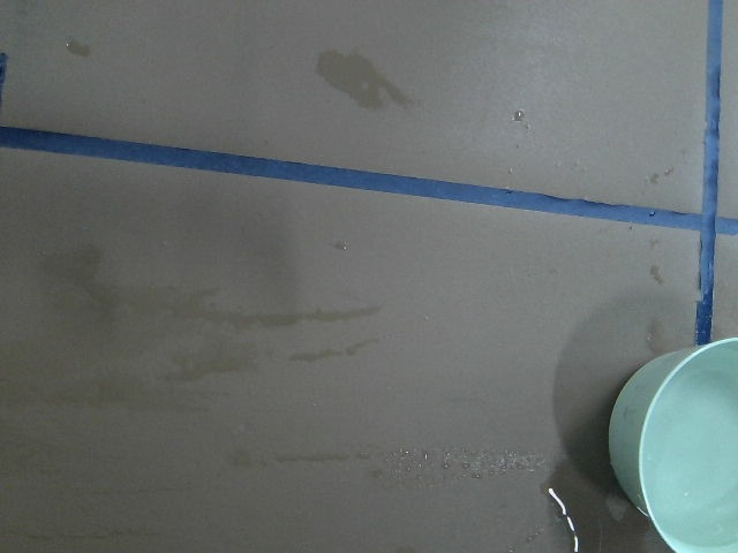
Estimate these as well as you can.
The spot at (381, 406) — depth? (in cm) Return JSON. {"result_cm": 28.3}
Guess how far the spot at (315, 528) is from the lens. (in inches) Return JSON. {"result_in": 10.8}
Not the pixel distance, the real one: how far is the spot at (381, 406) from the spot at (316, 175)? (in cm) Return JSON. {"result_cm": 12.6}
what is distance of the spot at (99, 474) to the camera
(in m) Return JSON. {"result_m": 0.259}
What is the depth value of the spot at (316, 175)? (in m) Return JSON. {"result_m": 0.281}
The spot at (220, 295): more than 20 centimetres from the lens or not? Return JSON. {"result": true}
